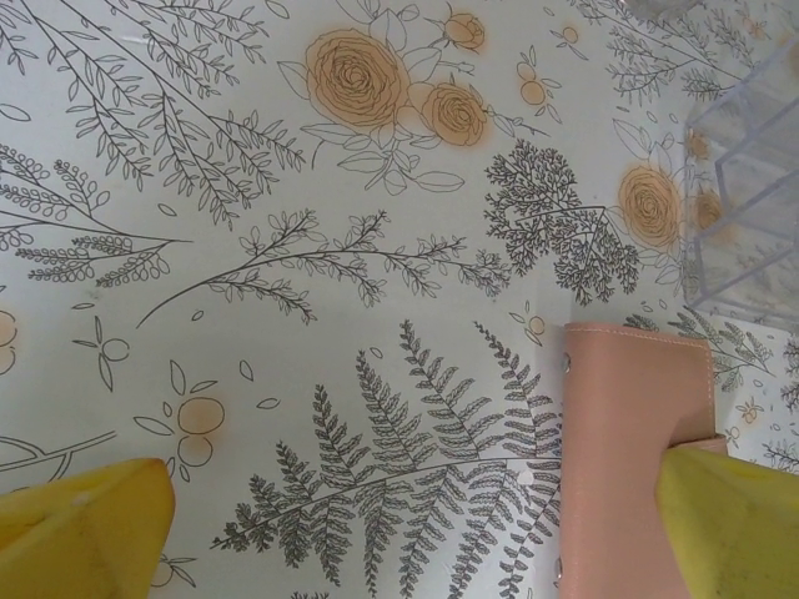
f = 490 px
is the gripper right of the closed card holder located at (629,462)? No.
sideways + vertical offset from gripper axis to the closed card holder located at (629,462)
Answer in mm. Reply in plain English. It's 80 mm right and 57 mm down in the gripper's frame.
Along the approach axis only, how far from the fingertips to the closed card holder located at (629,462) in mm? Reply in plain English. 63 mm from the fingertips.
